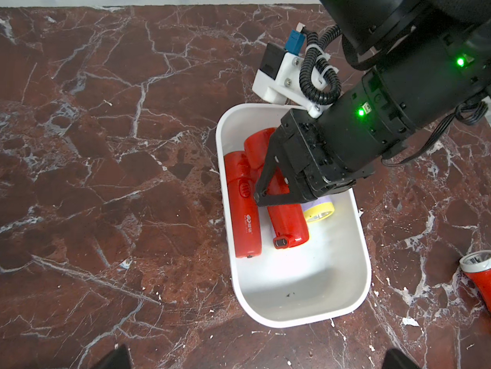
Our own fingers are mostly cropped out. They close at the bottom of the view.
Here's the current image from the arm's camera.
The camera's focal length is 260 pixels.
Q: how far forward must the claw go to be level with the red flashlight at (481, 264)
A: The red flashlight at (481, 264) is 25.0 cm ahead.
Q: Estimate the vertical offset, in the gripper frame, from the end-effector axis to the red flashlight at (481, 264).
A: Shift 14.9 cm down.
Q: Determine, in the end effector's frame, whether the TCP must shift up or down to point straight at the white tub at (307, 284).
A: Go down.
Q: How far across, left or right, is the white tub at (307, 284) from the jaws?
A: Looks like 6.9 cm right.
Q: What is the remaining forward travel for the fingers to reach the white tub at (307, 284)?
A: Close to 20.6 cm.
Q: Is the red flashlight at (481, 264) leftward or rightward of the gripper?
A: It's right for the red flashlight at (481, 264).
